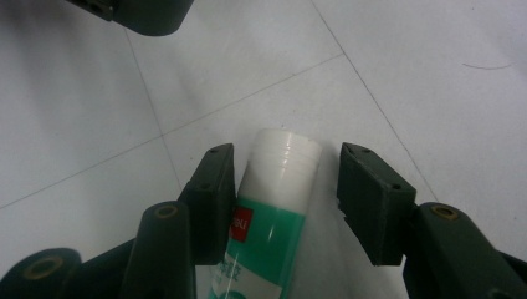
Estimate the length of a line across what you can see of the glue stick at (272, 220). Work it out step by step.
True size ≈ 2.3 cm
Endpoints: (235, 211), (302, 228)
Size in pixels = √((302 - 235)² + (228 - 211)²) = 69 px
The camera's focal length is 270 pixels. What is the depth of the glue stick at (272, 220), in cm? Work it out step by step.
Distance from the camera = focal length · true size / size in pixels = 270 · 2.3 / 69 = 9.0 cm
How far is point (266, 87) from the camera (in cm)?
12.3
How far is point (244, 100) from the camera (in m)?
0.122
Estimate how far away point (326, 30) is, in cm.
12.8
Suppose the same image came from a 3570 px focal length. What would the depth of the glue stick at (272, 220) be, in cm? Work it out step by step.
Distance from the camera = focal length · true size / size in pixels = 3570 · 2.3 / 69 = 119.0 cm
